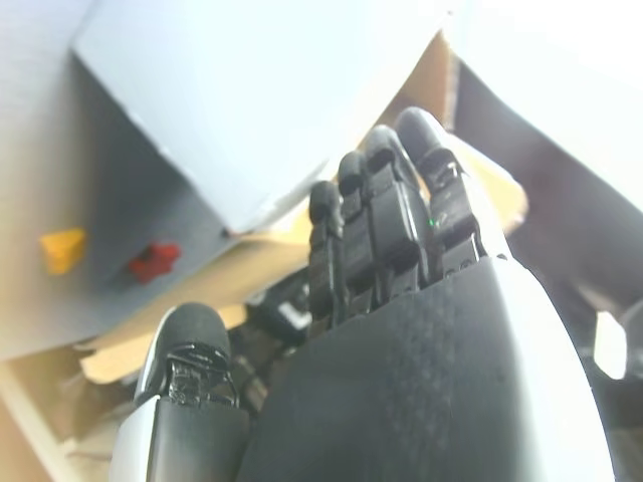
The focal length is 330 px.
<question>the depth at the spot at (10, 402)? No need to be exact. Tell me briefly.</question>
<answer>From the viewpoint of this photo, the spot at (10, 402) is 21 in away.</answer>
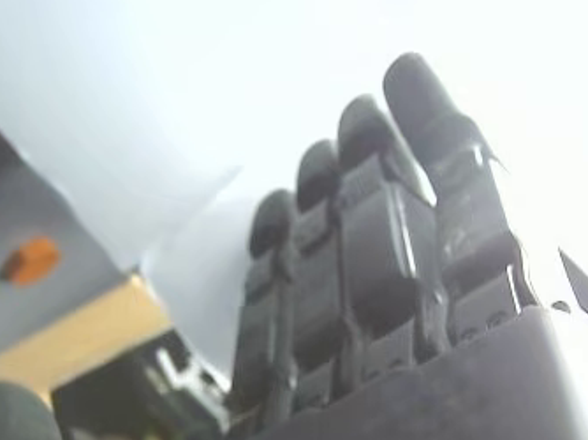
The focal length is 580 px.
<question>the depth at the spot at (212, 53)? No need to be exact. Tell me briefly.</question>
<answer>From the viewpoint of this photo, the spot at (212, 53) is 9 in away.</answer>
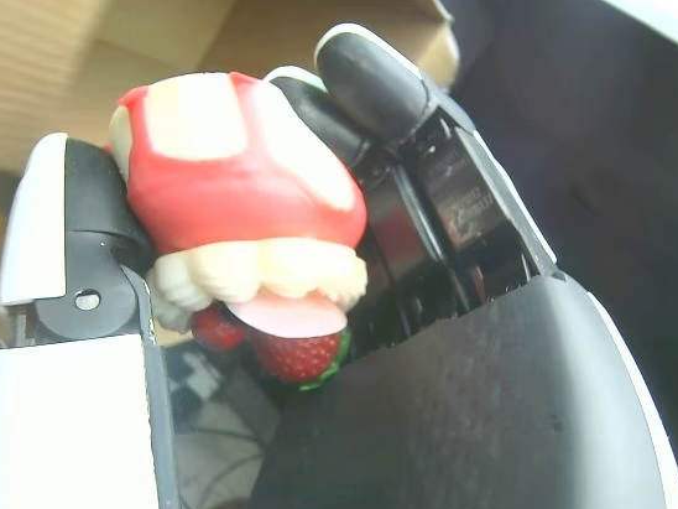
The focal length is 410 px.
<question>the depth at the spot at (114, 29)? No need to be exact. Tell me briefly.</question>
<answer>From the viewpoint of this photo, the spot at (114, 29) is 12 in away.</answer>
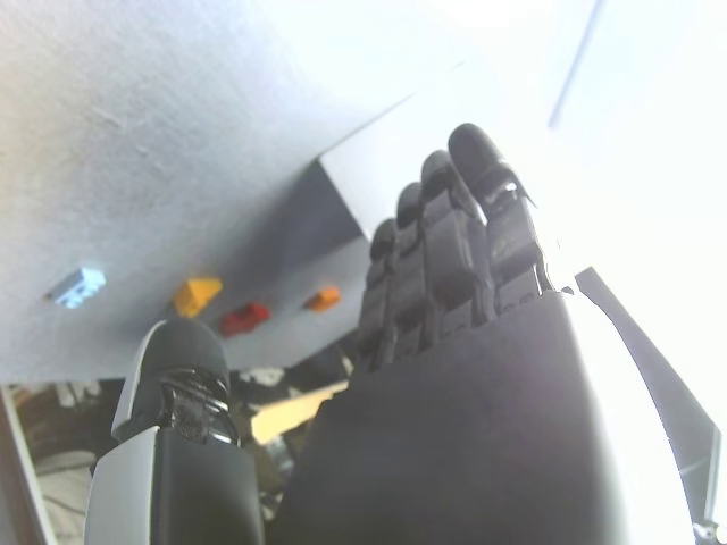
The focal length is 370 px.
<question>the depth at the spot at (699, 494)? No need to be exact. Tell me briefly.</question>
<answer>From the viewpoint of this photo, the spot at (699, 494) is 19 in away.</answer>
